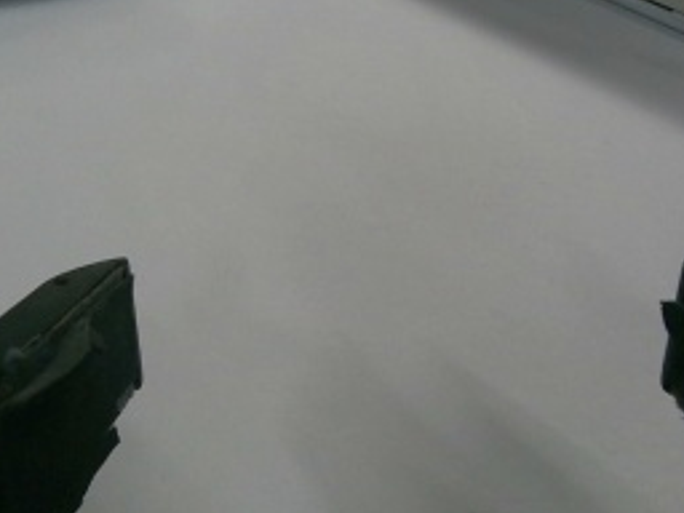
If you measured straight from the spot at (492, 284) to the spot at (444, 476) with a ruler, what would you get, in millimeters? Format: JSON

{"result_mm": 51}

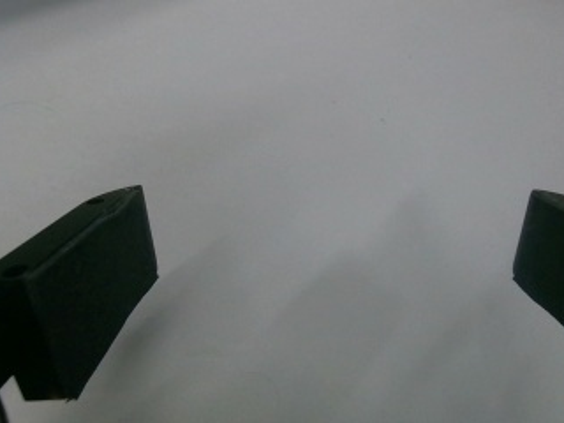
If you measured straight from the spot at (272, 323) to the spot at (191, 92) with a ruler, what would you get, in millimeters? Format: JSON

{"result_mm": 94}

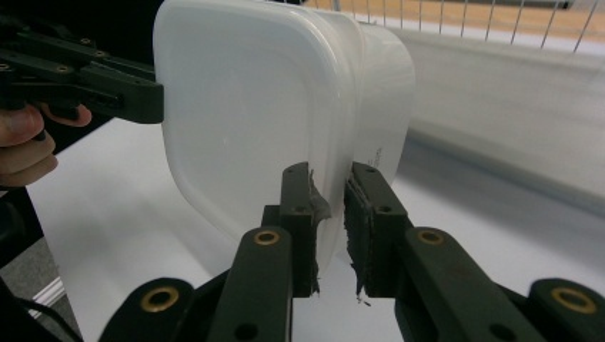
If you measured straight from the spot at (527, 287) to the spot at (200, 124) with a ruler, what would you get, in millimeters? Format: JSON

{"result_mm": 218}

